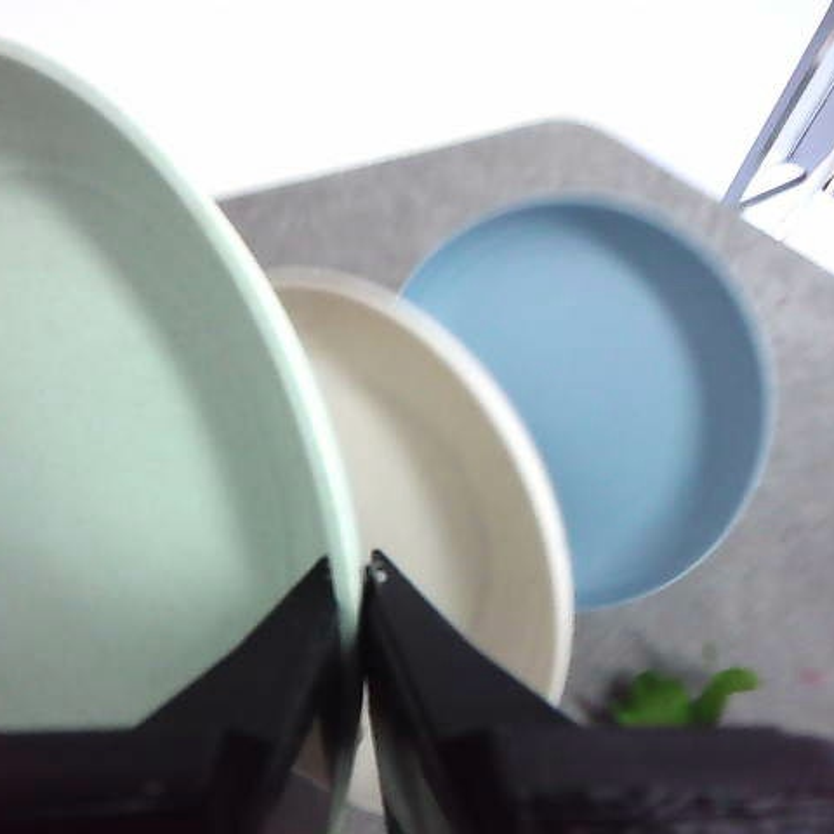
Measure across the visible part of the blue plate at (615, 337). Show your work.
Actual span ≈ 18.5 cm
Opposite edges: (522, 206), (711, 548)
Span in pixels = √((711 − 522)² + (548 − 206)²) = 391 px
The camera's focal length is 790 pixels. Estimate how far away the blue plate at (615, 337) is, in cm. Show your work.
Distance = focal length × actual span ÷ span in pixels = 790 × 18.5 ÷ 391 = 37.4 cm
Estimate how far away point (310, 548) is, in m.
0.141
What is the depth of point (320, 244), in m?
0.640
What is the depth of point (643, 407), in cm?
38.6
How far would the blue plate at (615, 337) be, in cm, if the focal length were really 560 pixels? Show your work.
Distance = focal length × actual span ÷ span in pixels = 560 × 18.5 ÷ 391 = 26.5 cm
